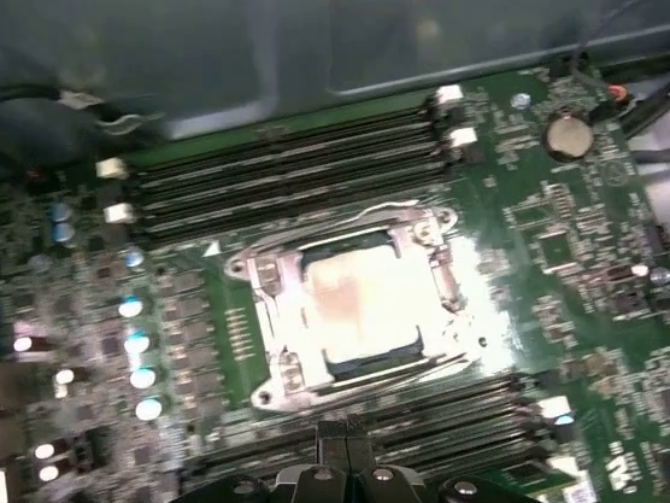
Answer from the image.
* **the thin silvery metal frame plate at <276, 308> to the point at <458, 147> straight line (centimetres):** 10.3
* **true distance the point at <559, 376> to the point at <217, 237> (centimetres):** 15.8
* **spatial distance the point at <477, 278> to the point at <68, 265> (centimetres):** 17.7
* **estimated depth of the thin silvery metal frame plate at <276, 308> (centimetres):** 19.7
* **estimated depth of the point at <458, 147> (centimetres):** 20.7
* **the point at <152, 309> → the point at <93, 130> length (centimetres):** 7.7
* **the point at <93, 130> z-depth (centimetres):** 19.0
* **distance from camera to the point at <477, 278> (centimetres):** 21.1
